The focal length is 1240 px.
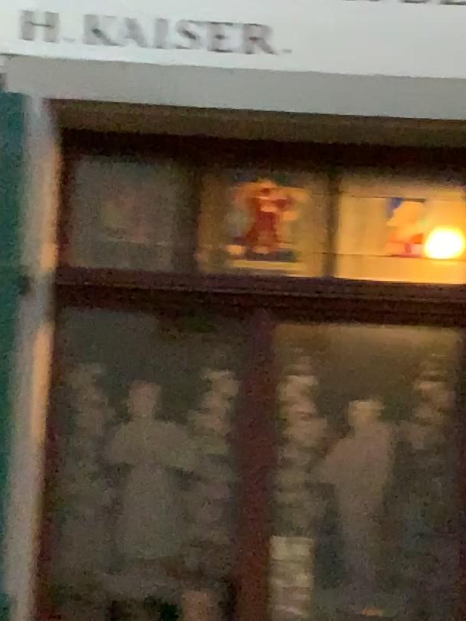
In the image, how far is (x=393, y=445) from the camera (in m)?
4.22

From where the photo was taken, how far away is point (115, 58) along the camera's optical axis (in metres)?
4.26

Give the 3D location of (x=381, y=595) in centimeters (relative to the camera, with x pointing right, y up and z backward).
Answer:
(50, -95, -409)

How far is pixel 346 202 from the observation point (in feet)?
15.0

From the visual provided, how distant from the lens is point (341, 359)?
4286 millimetres

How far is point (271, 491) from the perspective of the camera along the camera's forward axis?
4.15m

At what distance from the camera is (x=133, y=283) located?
14.1 feet

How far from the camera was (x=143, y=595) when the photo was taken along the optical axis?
13.4 ft

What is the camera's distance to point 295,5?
14.2 ft

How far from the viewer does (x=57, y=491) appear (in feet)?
13.7
